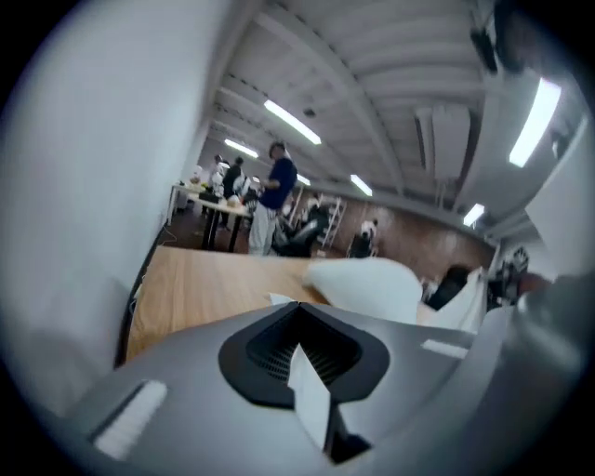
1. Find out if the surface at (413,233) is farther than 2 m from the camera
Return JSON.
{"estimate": true}
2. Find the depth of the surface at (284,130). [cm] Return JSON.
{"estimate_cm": 341.0}
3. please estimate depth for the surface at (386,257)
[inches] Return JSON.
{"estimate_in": 169.0}
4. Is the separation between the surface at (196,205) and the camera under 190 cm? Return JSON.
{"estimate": false}
